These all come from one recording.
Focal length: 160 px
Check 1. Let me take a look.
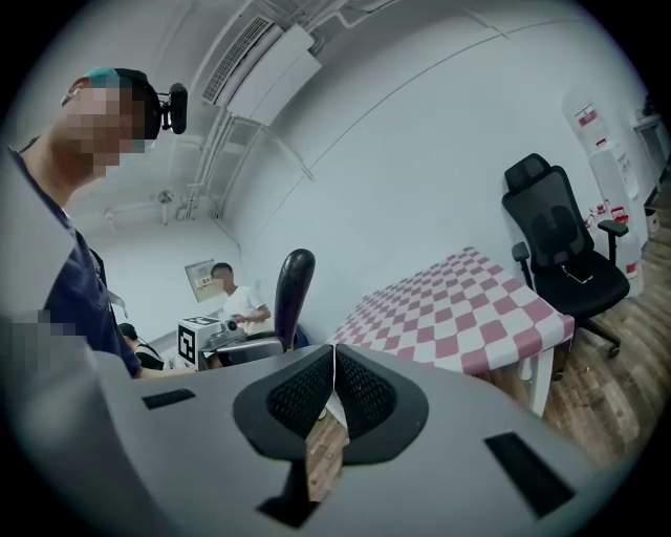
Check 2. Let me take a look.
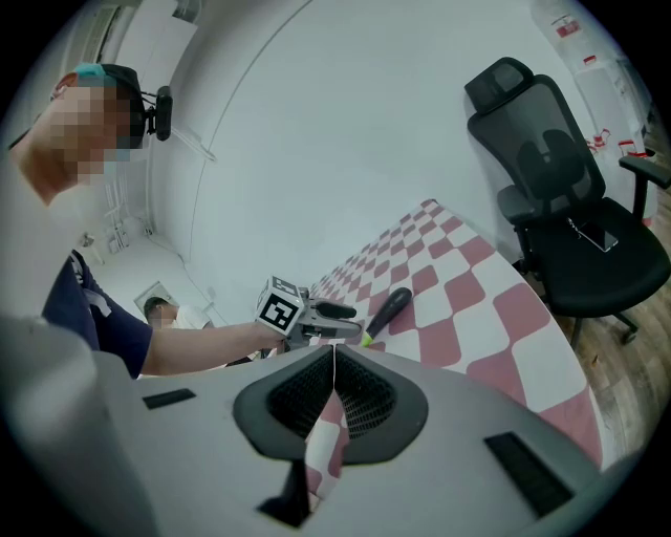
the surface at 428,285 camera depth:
0.33m
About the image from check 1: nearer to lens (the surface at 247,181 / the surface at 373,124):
the surface at 373,124
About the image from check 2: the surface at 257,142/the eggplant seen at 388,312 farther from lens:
the surface at 257,142
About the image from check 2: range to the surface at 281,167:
0.84m
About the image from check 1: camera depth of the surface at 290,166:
1.51m
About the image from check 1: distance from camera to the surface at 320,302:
1.73m
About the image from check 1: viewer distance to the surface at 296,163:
1.41m
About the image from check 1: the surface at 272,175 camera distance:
1.67m
